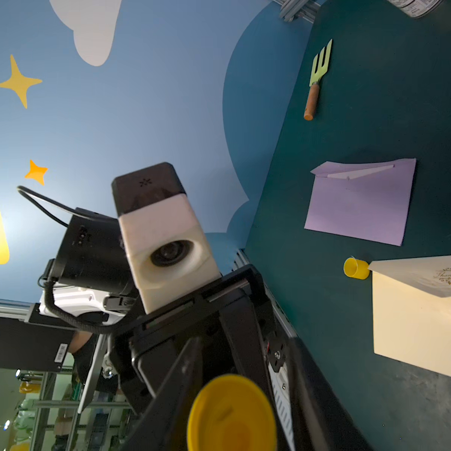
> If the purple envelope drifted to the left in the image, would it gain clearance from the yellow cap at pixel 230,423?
No.
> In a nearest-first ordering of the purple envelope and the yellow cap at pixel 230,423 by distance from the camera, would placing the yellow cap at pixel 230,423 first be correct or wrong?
Correct.
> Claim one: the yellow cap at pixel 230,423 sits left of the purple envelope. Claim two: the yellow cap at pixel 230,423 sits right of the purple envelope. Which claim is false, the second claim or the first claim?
The second claim.
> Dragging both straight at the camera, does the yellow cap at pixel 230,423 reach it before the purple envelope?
Yes.
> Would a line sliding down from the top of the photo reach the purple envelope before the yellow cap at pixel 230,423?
Yes.
